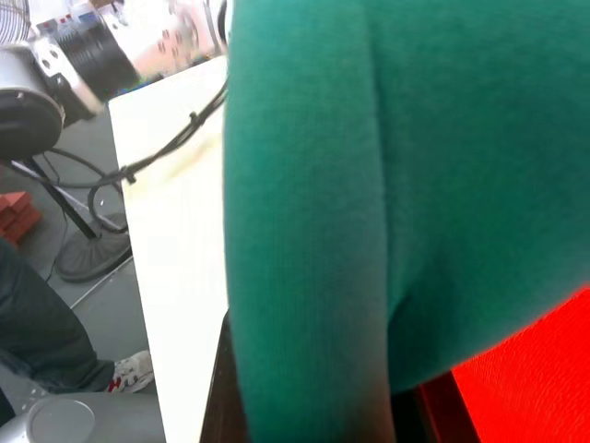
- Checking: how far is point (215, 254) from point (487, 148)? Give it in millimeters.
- Roughly 272 mm.
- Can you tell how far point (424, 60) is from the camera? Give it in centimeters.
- Roughly 5.4 cm.
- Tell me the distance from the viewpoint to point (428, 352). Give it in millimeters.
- Roughly 64 mm.
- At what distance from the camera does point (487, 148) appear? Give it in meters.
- Roughly 0.056 m.
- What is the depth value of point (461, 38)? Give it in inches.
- Roughly 2.1 in.
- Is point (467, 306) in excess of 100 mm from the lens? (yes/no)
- No.
